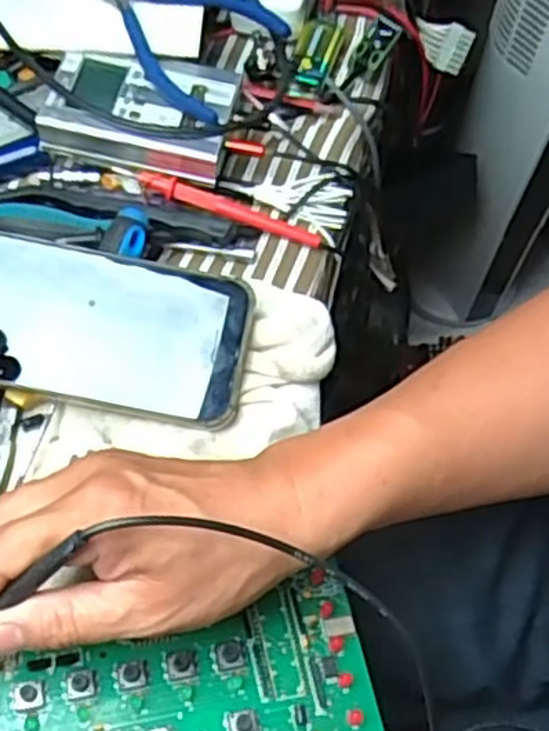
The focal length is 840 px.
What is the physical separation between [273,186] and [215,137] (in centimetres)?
4.4

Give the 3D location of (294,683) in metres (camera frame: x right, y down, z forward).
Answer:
(0.009, 0.141, 0.360)

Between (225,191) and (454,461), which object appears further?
(225,191)

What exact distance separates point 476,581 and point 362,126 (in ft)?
0.928

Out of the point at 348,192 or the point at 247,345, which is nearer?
the point at 247,345

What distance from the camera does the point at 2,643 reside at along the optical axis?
11.96 inches

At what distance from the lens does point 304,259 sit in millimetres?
494

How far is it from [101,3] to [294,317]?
0.218 metres

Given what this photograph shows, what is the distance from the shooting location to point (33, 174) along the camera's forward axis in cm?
50.8

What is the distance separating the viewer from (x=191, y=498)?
1.033 feet

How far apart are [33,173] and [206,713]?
1.076 feet

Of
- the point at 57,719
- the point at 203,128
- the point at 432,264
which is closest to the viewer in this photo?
the point at 57,719

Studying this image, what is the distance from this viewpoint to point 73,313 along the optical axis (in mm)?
427

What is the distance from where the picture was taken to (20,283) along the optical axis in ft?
1.396

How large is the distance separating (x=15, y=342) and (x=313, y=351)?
15.4 centimetres

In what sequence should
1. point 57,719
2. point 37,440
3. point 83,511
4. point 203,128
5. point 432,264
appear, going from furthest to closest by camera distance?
point 432,264
point 203,128
point 37,440
point 57,719
point 83,511

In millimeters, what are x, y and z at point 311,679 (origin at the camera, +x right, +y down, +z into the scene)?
(16, 139, 362)

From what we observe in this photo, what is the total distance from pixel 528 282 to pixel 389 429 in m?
0.943

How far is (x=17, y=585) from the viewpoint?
306mm

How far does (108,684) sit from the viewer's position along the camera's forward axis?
348 millimetres

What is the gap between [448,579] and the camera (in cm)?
43.6

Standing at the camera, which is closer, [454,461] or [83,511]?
[83,511]

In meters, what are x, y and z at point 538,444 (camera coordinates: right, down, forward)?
(0.113, 0.034, 0.358)
